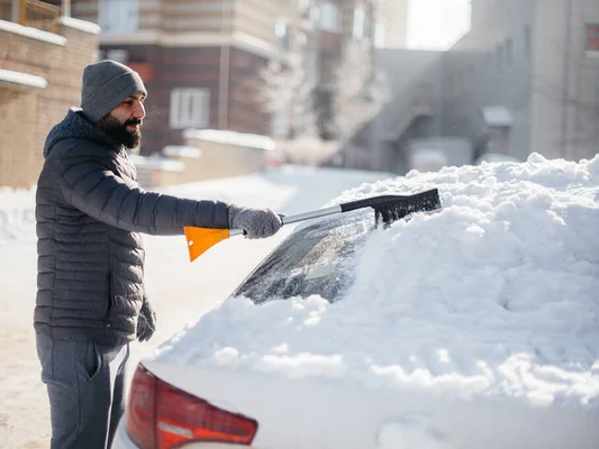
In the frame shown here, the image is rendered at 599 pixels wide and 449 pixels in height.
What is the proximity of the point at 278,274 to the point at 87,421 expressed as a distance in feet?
2.84

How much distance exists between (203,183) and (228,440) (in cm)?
1629

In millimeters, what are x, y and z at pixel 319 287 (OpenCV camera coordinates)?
(62, 195, 2418)

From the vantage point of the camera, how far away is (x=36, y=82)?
1145cm

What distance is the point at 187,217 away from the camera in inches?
103

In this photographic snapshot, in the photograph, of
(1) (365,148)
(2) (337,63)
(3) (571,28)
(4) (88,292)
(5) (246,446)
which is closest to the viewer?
(5) (246,446)

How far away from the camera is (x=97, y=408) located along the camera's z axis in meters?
2.80

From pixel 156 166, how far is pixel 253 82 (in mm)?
9566

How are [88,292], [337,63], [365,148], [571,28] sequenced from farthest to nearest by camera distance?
[337,63] > [365,148] > [571,28] > [88,292]

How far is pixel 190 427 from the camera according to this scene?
201 centimetres

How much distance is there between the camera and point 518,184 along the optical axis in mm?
2752

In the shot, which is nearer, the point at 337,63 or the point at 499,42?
the point at 499,42

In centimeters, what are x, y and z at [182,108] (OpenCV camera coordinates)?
(-366, -365, 2470)

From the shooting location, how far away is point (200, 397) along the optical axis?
2.00 meters

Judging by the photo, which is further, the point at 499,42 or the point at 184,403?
the point at 499,42

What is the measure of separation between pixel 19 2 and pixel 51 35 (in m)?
0.70

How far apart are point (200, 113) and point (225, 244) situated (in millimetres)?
13143

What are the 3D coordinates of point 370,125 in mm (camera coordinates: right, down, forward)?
(2955, -4152, 32921)

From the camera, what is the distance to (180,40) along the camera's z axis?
24.0 m

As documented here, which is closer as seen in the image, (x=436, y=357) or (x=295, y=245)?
(x=436, y=357)

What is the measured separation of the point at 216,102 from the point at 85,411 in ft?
72.1

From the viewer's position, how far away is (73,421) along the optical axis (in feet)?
9.03

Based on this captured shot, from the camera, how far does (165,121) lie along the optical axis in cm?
2457
